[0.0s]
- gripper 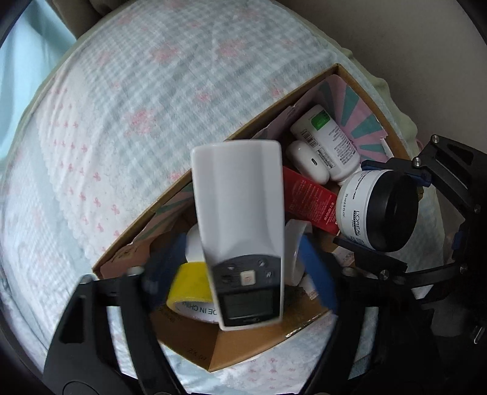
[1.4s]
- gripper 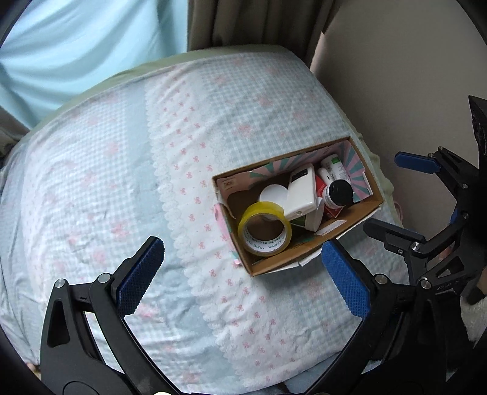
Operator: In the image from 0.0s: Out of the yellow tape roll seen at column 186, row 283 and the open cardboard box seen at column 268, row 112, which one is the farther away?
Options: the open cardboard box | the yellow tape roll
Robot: the yellow tape roll
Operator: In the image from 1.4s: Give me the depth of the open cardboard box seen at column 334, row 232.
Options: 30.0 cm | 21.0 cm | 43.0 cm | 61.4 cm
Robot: 30.0 cm
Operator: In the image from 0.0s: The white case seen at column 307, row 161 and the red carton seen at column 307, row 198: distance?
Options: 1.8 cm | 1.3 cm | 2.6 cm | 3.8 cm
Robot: 3.8 cm
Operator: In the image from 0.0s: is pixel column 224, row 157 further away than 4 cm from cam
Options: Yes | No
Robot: Yes
